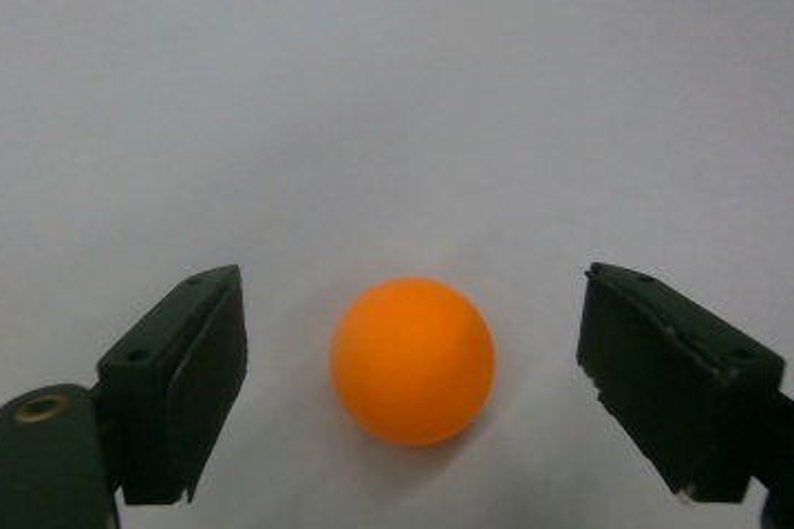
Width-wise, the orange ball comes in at 3.7 cm.
